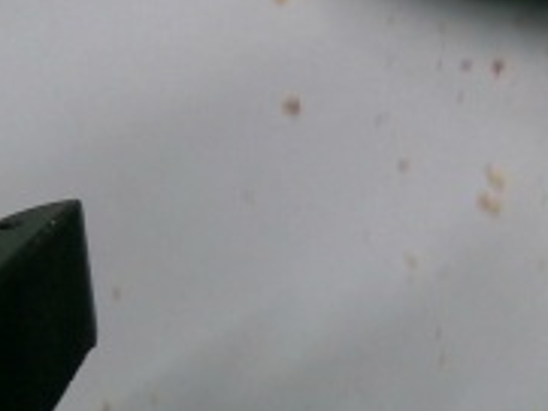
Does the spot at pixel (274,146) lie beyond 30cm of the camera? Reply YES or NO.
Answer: NO.
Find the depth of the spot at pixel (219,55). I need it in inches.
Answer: 6.9in from the camera.
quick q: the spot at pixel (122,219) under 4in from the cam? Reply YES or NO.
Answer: NO.
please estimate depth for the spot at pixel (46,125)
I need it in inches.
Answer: Maybe 6.4in.
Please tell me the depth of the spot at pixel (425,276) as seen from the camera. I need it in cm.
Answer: Estimated at 14.1cm.
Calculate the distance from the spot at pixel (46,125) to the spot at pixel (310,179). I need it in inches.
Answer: Approximately 2.6in.
